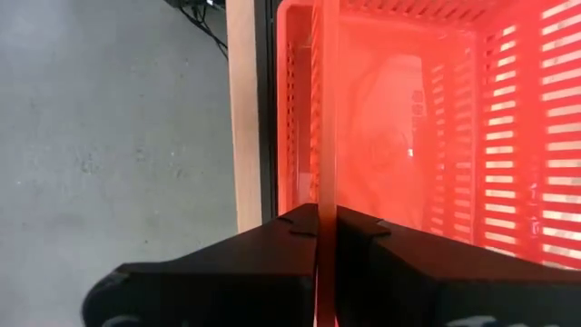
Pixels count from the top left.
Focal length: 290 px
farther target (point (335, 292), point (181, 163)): Point (181, 163)
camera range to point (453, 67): 20.1 centimetres
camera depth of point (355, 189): 19.6 centimetres
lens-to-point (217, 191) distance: 87.5 centimetres
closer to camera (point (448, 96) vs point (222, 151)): Point (448, 96)
